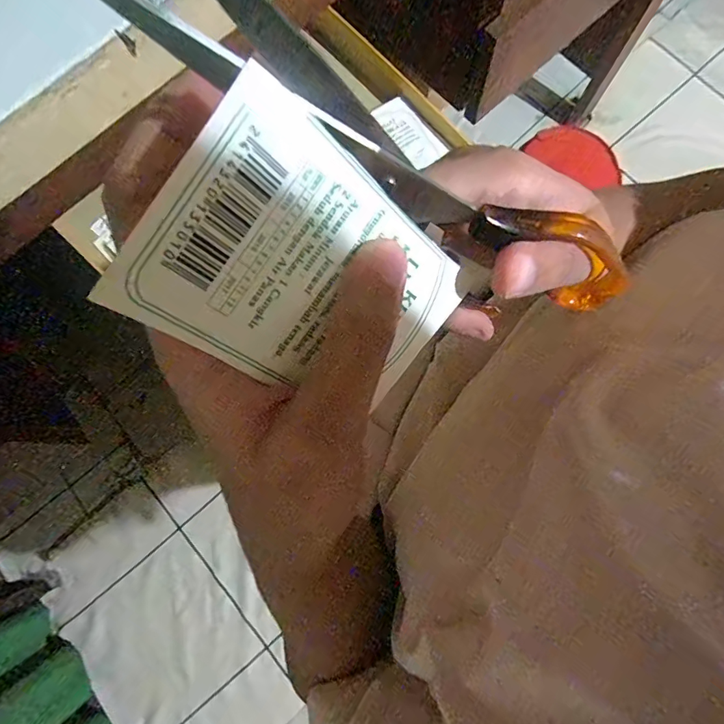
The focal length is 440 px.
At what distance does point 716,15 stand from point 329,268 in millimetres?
1508

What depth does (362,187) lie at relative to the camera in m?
0.108

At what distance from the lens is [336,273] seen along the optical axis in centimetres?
11.5

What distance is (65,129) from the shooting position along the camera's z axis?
0.220m

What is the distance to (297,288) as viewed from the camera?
0.111 m

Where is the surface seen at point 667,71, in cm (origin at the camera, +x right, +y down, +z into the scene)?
(74.1, -70.6, 107.7)

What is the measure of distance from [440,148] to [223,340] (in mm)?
334

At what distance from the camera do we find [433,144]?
372mm

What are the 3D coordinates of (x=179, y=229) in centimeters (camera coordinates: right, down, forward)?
(-3.8, -2.7, 9.2)

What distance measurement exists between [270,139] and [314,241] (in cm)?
2.4

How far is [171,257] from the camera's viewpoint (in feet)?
0.304

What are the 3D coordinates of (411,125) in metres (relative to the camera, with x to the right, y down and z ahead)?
(0.041, -0.198, 0.371)

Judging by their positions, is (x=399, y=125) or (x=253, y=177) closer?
(x=253, y=177)

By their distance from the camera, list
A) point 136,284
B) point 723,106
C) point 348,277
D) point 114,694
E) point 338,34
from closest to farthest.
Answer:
point 136,284, point 348,277, point 338,34, point 114,694, point 723,106

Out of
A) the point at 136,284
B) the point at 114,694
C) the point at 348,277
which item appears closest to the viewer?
the point at 136,284

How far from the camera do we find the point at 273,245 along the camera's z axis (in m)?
0.103

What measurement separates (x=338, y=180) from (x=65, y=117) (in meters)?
0.195

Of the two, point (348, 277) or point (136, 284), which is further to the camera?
point (348, 277)

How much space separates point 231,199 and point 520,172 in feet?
0.327

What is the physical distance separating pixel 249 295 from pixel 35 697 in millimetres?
1061

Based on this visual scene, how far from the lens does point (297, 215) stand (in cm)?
10.3

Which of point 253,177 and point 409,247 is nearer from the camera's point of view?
point 253,177

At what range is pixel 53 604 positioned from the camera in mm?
866
